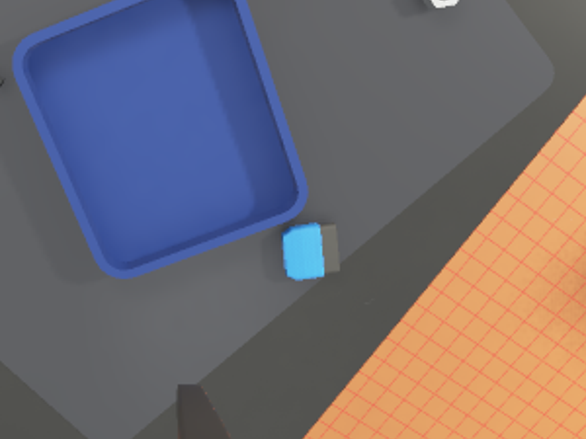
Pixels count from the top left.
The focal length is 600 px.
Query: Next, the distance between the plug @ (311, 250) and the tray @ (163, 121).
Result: 12.3 centimeters
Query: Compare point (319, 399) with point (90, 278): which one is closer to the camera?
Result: Point (90, 278)
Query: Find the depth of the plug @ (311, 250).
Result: 39.0 centimeters
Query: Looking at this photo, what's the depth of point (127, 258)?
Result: 37.2 centimeters
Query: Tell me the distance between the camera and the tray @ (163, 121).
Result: 35.5 centimeters
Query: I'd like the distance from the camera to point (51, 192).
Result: 35.4 centimeters
